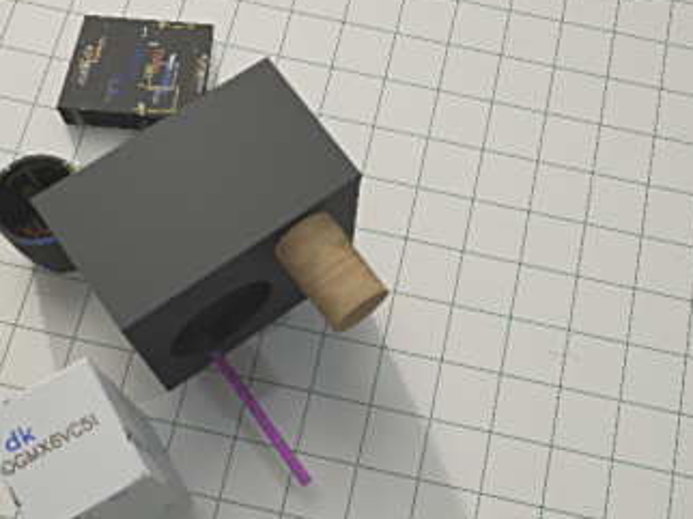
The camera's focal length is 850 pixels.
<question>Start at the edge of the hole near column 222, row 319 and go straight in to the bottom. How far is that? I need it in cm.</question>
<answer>0.8 centimetres.</answer>
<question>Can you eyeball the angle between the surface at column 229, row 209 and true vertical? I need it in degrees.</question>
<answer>90 deg.</answer>
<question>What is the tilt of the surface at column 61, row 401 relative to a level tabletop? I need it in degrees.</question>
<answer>0 deg.</answer>
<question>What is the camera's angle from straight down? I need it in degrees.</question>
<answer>21 deg.</answer>
